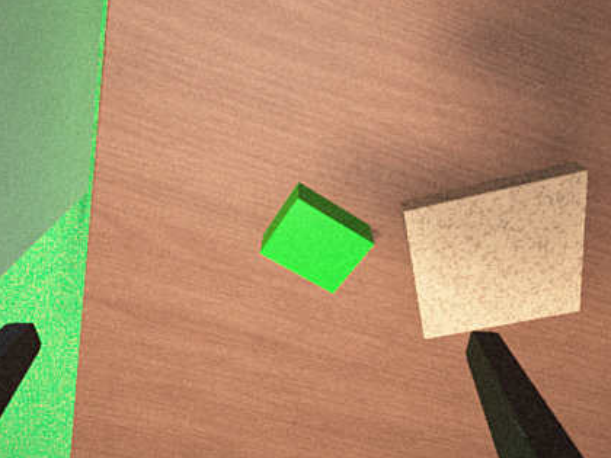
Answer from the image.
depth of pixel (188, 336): 0.442 m
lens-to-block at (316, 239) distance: 0.356 m
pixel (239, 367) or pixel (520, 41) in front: pixel (520, 41)
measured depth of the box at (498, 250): 0.372 m
